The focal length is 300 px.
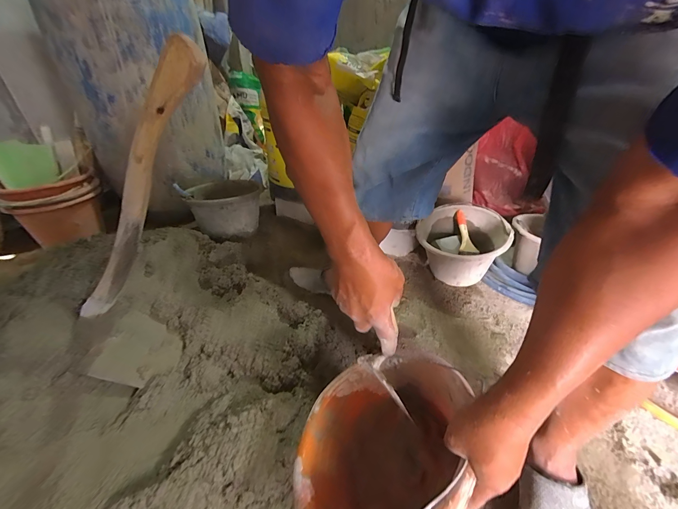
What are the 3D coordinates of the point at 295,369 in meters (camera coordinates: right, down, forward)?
(-0.092, 0.245, 0.644)

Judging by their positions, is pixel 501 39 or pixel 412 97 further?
pixel 412 97

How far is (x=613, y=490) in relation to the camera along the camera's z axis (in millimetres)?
488

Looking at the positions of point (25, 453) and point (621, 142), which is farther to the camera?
point (25, 453)

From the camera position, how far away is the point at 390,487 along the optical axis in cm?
46.2

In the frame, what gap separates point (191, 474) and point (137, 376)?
0.273 m

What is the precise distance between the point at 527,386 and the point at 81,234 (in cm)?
152.7

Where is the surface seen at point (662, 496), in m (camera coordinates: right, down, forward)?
(0.513, 0.385, 0.480)

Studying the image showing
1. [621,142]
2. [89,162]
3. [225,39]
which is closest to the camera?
[621,142]

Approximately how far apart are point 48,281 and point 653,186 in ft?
3.323

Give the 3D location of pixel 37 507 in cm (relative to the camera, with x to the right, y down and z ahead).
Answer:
(-46.5, 38.9, 46.5)

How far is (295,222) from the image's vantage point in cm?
122.4

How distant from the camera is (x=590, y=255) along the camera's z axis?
0.244m

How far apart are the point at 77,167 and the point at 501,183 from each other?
155.8cm

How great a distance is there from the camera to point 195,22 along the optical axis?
44.02 inches

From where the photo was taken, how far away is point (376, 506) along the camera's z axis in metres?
0.443

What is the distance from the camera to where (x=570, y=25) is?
22.2 cm

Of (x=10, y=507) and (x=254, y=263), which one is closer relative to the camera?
(x=10, y=507)

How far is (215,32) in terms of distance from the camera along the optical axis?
1.346m

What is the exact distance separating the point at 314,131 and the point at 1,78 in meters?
1.725

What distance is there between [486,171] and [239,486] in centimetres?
127.6

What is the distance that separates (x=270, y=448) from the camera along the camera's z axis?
0.500m

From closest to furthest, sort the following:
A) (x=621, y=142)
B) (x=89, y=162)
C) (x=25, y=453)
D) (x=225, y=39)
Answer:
1. (x=621, y=142)
2. (x=25, y=453)
3. (x=89, y=162)
4. (x=225, y=39)
